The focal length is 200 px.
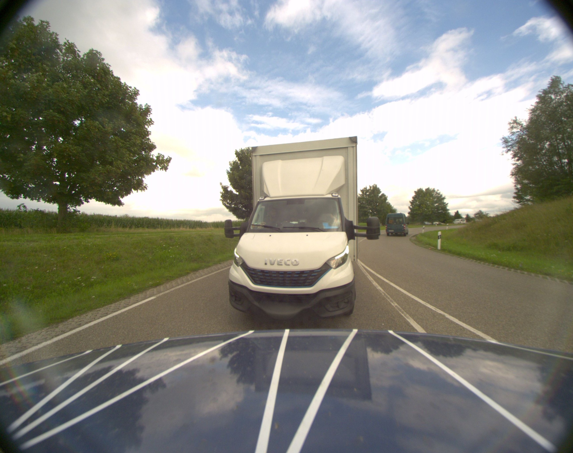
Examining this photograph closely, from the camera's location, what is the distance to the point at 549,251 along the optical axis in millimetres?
9388

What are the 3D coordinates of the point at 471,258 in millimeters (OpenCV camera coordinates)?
(8576, 1399, 9391)

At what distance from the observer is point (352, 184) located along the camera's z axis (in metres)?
4.61

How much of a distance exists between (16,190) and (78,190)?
7.17ft

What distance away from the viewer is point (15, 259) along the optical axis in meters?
5.25

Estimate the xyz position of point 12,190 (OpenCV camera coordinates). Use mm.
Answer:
(-13367, -1853, 9771)

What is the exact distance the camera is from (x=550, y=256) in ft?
30.2

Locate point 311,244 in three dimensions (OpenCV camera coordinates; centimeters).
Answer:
(37, 25, 315)

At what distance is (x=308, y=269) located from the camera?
2.64 metres

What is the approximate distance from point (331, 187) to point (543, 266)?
1008 cm

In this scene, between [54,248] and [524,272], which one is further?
[524,272]

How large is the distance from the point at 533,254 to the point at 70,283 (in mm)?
18404

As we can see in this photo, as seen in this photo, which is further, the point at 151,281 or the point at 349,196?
the point at 151,281

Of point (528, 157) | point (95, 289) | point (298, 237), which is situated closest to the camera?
point (298, 237)

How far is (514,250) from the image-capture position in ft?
35.4

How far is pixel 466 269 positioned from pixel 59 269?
43.3ft

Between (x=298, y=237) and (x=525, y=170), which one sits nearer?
(x=298, y=237)

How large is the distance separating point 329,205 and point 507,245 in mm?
14190

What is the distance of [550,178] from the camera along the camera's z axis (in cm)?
1602

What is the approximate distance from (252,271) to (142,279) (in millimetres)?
5734

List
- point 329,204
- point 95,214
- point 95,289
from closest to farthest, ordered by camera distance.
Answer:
1. point 329,204
2. point 95,289
3. point 95,214

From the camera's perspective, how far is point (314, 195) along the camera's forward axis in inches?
158

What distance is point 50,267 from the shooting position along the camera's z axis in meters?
5.59
